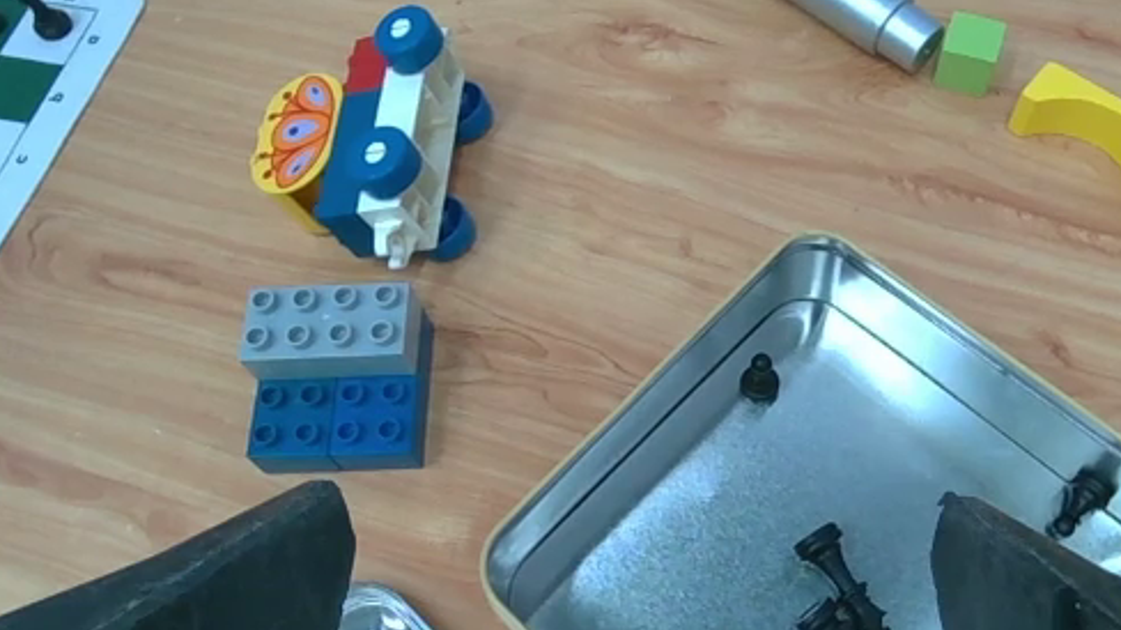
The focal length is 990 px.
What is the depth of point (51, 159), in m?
0.46
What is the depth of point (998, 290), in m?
0.42
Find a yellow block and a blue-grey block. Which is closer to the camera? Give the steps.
Yellow block: at (1069, 106), depth ≈ 43.1 cm
Blue-grey block: at (325, 332), depth ≈ 37.5 cm
Depths: 37.5 < 43.1
Answer: blue-grey block
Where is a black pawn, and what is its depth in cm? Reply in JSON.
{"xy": [47, 17], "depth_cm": 48.8}
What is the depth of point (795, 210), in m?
0.44
